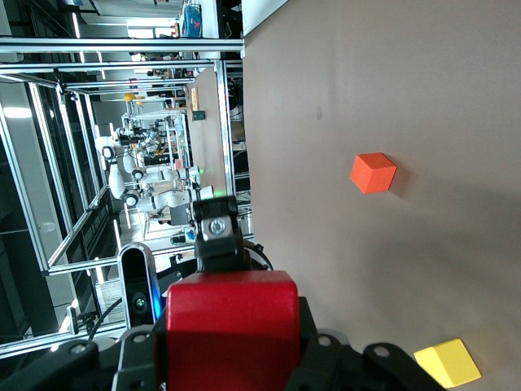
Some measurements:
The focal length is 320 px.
Q: which one is more distant the yellow cube at [443, 362] or the orange cube at [373, 172]
[1] the yellow cube
[2] the orange cube
A: [2] the orange cube
Q: To pick up the orange cube at [373, 172], how wide is it across?
[1] 144 mm
[2] 307 mm
[3] 31 mm
[4] 67 mm
A: [4] 67 mm
Q: What's the as-the-crow-flies distance from the orange cube at [373, 172] to the yellow cube at [443, 362]?
[1] 280 mm
[2] 151 mm
A: [1] 280 mm
